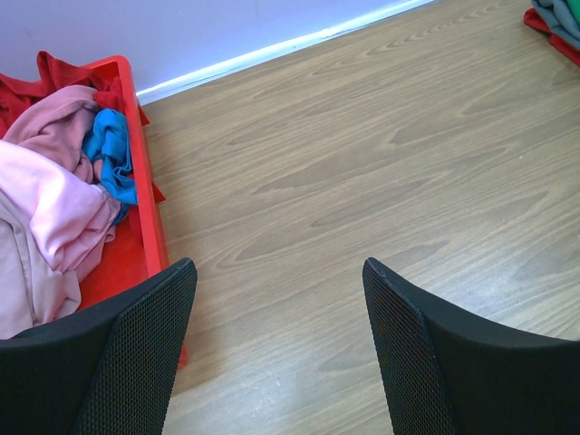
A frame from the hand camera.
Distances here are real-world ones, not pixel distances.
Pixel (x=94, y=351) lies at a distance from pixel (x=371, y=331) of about 31.4 centimeters.
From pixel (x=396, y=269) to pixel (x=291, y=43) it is 41.4 centimeters.
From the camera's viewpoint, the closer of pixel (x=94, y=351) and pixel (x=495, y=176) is pixel (x=94, y=351).
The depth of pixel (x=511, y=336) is 6.8 centimeters.
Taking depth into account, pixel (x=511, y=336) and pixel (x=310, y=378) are 30.0 centimeters apart.
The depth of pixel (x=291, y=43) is 58.1 centimeters.
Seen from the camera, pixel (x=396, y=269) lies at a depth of 38.0 centimeters.
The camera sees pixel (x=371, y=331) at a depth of 35.3 centimeters.
